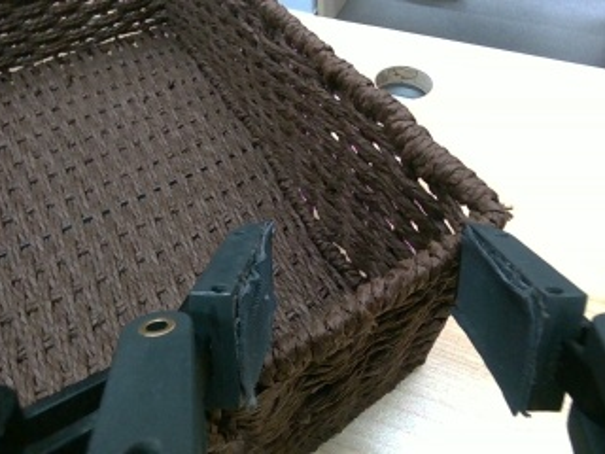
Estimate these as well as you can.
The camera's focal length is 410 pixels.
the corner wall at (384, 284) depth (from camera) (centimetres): 10.2
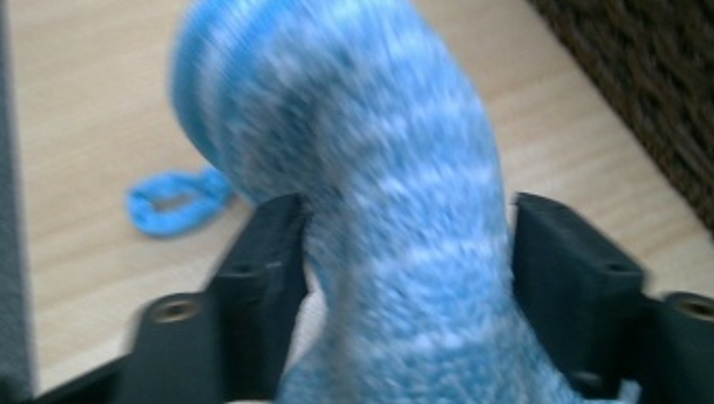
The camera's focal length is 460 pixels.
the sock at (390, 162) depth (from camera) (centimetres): 7.6
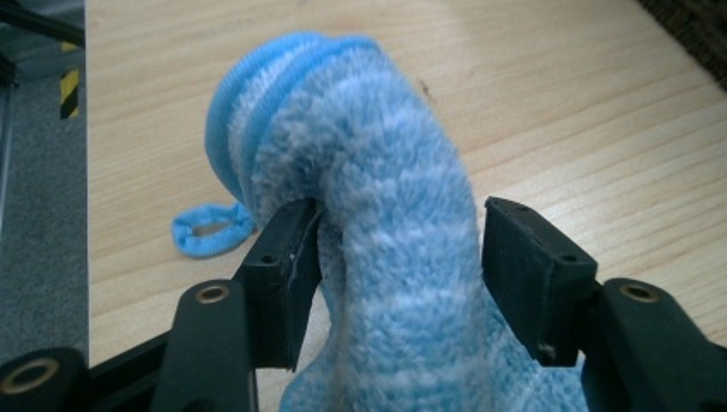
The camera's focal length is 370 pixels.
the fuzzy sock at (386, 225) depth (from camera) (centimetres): 7.6
